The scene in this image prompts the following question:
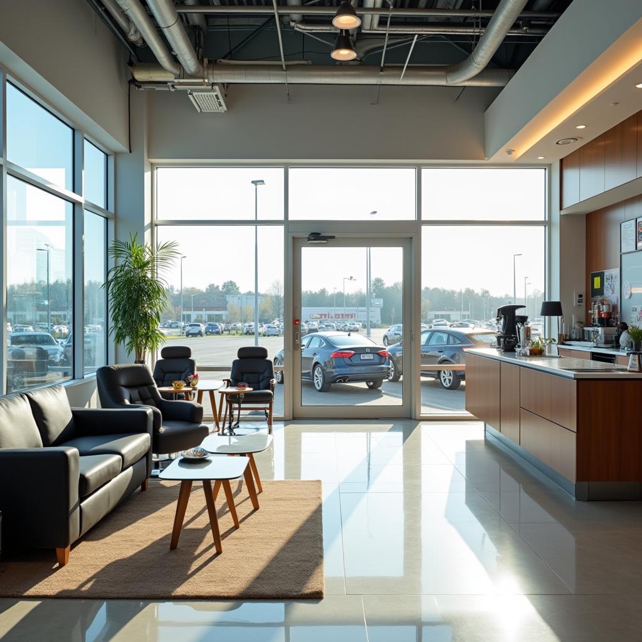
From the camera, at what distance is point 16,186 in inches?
204

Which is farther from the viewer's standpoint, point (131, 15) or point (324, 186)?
point (324, 186)

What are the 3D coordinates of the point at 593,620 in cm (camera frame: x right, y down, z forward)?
(125, 138, 268)

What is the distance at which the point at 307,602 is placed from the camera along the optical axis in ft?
9.45

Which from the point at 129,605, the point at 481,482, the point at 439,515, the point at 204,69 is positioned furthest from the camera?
the point at 204,69

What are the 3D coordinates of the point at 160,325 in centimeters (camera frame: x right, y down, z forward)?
(-227, 7, 820)

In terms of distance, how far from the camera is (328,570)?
3250mm

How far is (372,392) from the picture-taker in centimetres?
823

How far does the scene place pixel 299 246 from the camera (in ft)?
27.0

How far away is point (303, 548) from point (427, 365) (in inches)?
197

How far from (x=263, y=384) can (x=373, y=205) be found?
115 inches

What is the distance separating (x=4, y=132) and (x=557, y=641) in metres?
5.33

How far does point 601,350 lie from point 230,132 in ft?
17.8

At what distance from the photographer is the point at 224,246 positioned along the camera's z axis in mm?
8211

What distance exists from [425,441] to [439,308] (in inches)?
88.5

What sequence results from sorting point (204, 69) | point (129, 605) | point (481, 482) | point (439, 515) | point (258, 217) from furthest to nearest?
point (258, 217)
point (204, 69)
point (481, 482)
point (439, 515)
point (129, 605)

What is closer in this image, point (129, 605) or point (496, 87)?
point (129, 605)

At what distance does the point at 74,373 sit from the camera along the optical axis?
647 cm

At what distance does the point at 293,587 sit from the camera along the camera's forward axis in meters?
3.01

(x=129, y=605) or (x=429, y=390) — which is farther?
(x=429, y=390)

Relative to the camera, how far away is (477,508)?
430 cm

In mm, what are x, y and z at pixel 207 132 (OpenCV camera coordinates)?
(-1539, -2562, 7910)

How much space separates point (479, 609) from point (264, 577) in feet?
3.66
